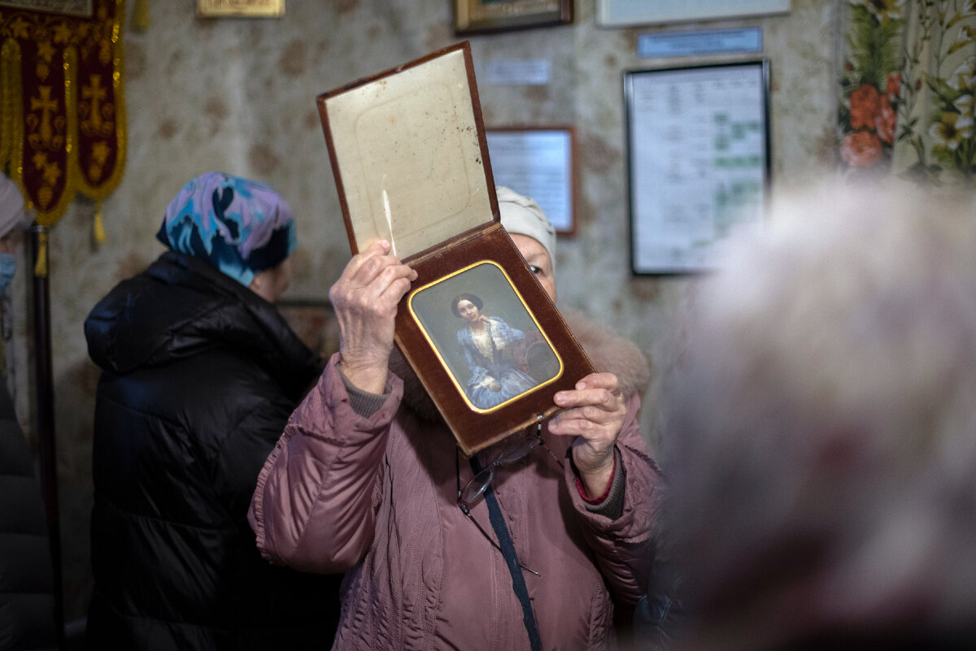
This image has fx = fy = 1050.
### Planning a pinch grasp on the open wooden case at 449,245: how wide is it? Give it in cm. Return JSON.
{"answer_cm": 15.7}

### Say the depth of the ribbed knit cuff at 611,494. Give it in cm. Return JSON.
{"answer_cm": 111.2}

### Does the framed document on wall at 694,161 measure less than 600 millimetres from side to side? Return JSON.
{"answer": true}

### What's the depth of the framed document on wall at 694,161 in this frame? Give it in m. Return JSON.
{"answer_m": 1.978}

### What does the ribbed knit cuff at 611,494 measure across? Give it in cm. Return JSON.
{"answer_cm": 7.3}

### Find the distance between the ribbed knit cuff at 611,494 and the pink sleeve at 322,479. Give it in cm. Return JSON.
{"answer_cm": 30.4}

